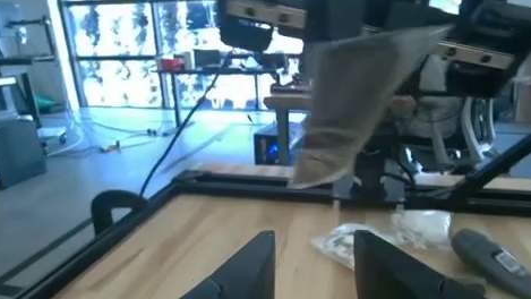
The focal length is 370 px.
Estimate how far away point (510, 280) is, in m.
0.411
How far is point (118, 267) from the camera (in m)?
0.486
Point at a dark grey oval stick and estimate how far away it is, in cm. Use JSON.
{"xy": [481, 254], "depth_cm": 43.8}
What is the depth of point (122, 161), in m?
3.693
